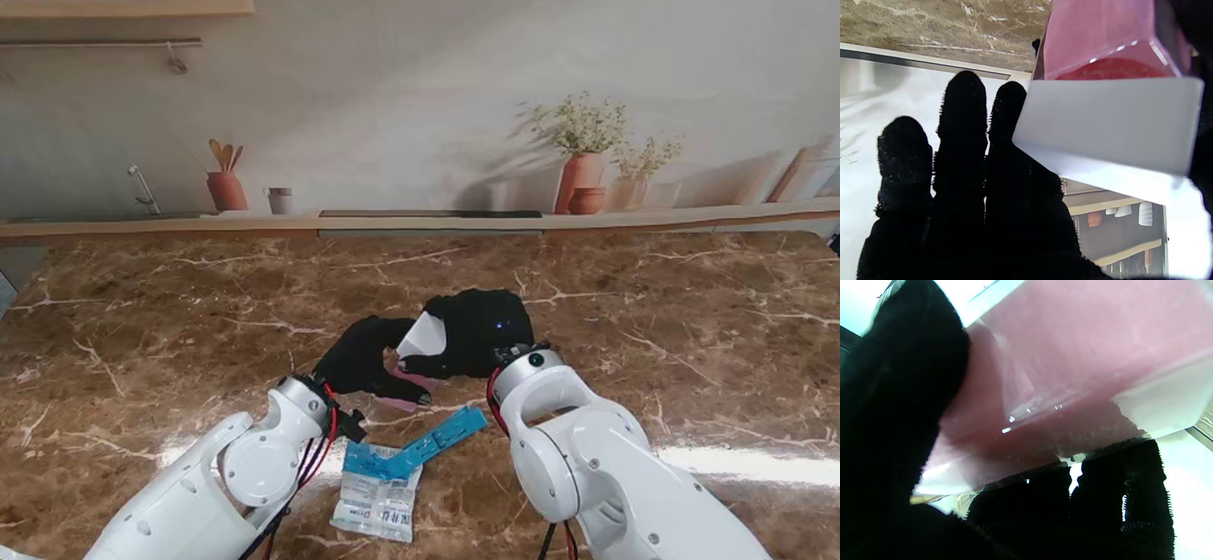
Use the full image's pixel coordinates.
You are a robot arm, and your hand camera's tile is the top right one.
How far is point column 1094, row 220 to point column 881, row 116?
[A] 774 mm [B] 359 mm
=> [A]
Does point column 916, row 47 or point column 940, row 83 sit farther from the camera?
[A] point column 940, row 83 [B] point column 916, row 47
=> [A]
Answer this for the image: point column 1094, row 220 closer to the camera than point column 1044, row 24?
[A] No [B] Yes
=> [A]
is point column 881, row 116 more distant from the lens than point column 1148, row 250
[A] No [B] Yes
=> [A]
